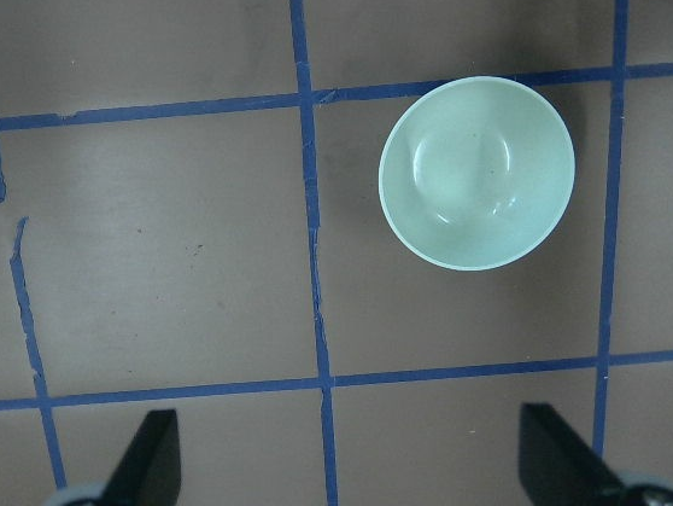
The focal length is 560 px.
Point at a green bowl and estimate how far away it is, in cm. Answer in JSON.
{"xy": [477, 167], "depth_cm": 43.8}
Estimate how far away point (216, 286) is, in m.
0.467
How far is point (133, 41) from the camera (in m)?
0.420
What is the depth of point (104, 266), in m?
0.462
